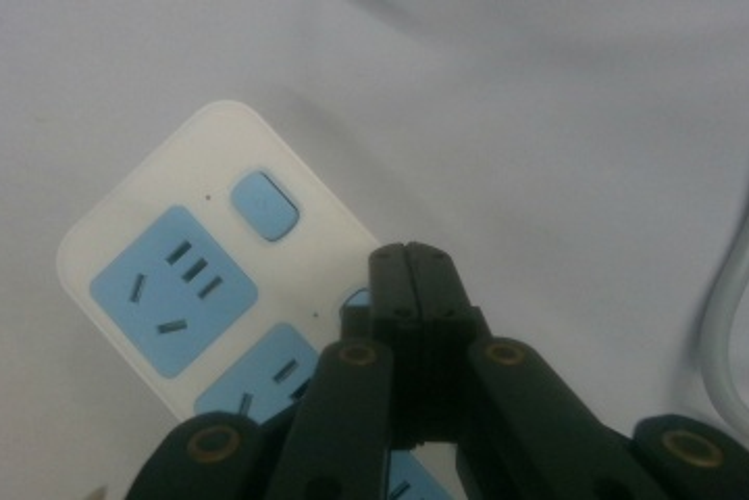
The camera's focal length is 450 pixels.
> Measuring sideways from the power strip, which edge of the frame, left or right, could a ruler reach in the shortest distance?
Left
> If the frame stays fixed, which way must the picture move to put the power strip in the centre, left or right?
Right
